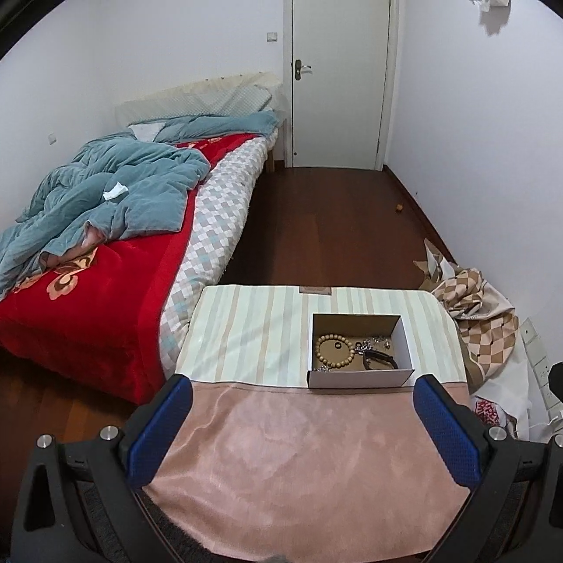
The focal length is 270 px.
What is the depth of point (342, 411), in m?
0.429
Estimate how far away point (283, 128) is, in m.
1.988
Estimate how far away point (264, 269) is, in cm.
132.7
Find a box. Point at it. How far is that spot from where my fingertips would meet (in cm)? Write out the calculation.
Where the fingertips would meet: pixel (301, 367), depth ≈ 13.1 cm
Box: pixel (360, 379), depth ≈ 42.7 cm
Forward = object depth - fingertip depth = 42.7 - 13.1 = 29.6 cm
Right of the fingertips ≈ 9.9 cm
Down from the fingertips ≈ 10.2 cm
Straight-line distance = √(forward² + right² + down²) = √(29.6² + 9.9² + 10.2²) = 32.8 cm
